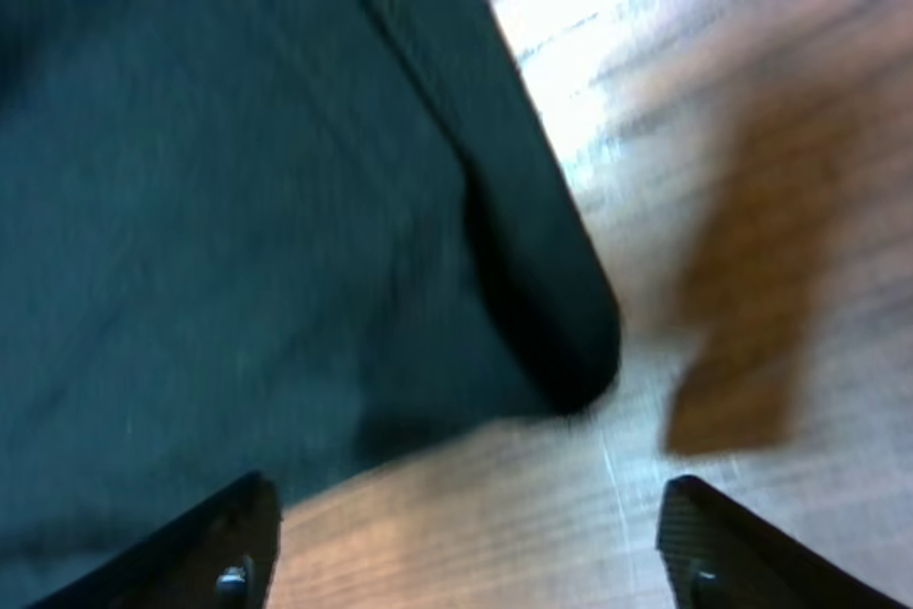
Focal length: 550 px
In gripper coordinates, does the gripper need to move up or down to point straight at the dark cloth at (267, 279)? up
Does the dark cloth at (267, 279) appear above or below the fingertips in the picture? above
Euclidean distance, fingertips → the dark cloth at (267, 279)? 6.6 centimetres
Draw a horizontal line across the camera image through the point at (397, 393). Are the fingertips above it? no
